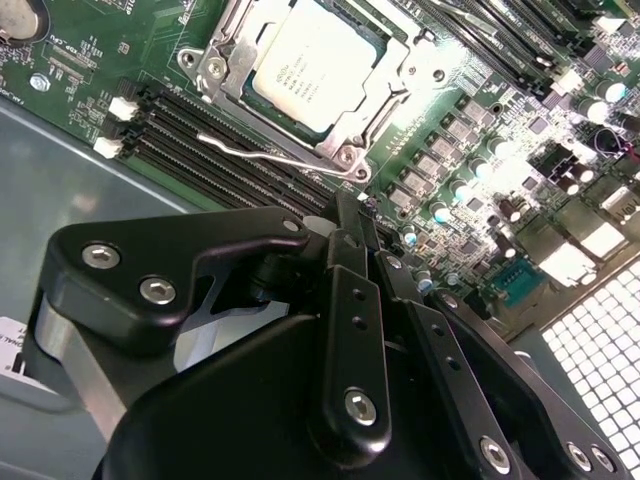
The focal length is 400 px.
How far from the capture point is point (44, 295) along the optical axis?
7.0 centimetres

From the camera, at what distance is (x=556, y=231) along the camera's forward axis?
0.19 meters

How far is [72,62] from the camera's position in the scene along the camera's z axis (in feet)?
0.57

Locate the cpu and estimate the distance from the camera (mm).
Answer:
(315, 61), 164 mm

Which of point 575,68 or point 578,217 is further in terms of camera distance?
point 578,217

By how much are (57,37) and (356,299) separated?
17.5 centimetres

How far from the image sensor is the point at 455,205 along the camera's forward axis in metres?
0.20

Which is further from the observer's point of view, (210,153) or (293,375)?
(210,153)

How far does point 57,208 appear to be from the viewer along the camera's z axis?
0.19 meters

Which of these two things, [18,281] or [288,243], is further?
[18,281]

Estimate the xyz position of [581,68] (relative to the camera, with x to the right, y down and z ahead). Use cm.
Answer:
(10.6, -6.8, 15.8)

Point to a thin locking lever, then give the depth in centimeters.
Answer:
(276, 157), 19.1 centimeters

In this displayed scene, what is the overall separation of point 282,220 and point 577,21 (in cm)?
14.6

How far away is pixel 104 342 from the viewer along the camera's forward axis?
0.221ft

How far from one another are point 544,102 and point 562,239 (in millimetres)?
66

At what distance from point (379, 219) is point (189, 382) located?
0.16 meters

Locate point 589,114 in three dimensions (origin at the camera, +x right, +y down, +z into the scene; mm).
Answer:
(119, -54, 172)

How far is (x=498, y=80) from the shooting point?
173 millimetres

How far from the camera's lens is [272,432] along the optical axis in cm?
6.0
